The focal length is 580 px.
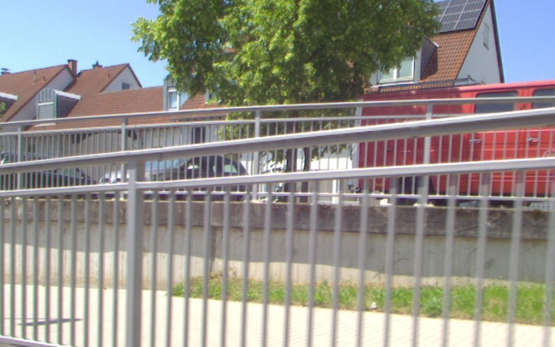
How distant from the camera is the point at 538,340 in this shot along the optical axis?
4839 mm

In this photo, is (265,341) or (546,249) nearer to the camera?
(265,341)

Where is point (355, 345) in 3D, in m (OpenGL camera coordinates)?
(0.64, -1.35, -4.63)

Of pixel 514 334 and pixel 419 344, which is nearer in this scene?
pixel 419 344

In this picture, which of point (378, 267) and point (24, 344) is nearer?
point (24, 344)

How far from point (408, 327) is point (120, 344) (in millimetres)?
2650

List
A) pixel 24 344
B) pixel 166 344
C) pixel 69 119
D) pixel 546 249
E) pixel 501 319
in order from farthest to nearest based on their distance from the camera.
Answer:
pixel 69 119 > pixel 546 249 > pixel 501 319 > pixel 166 344 > pixel 24 344

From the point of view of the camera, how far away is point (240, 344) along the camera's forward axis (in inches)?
184

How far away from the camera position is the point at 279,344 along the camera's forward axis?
185 inches

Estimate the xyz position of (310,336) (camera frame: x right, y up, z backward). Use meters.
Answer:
(0.30, -1.39, -5.08)

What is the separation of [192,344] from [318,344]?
1020mm

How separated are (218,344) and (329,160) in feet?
84.8

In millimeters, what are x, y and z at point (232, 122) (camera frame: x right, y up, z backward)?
(-631, 694, -8576)

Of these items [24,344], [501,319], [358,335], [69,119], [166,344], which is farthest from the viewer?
[69,119]

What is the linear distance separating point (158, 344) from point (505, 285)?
14.3ft

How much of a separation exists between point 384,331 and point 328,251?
102 inches

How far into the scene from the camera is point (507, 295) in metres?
6.15

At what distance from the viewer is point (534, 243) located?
6.82 metres

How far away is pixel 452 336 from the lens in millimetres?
5037

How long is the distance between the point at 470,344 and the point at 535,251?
2.67 m

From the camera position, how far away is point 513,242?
688cm

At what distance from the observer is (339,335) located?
513 cm

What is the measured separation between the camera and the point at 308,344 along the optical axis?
467 cm
